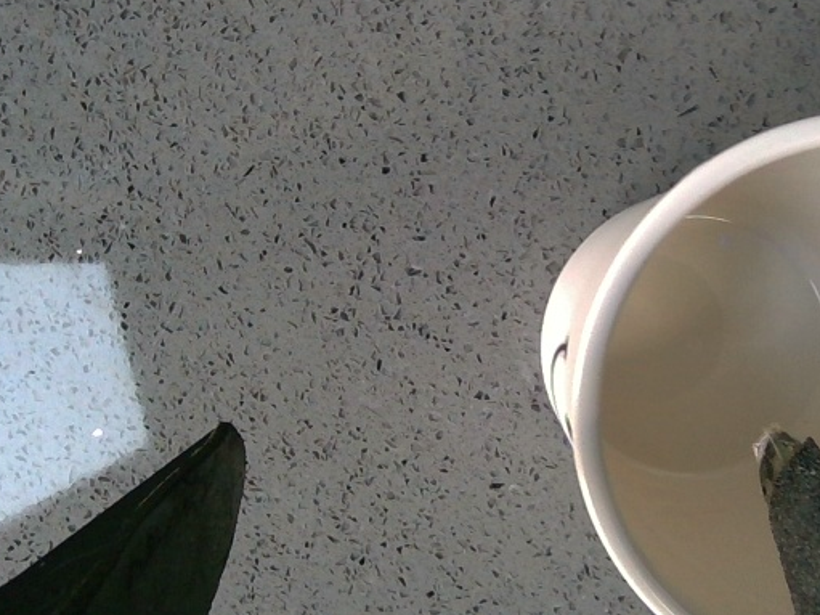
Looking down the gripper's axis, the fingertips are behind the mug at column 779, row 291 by 0.080 m.
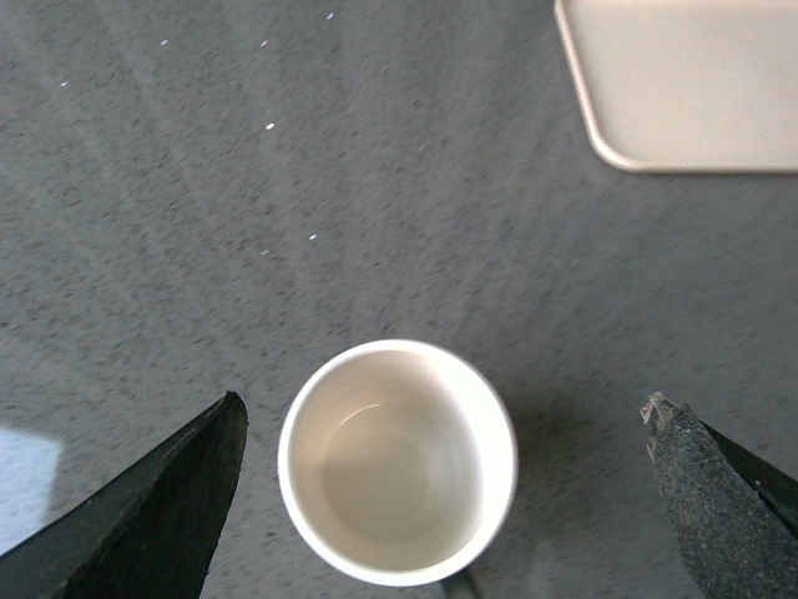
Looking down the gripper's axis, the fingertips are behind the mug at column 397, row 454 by 0.119 m.
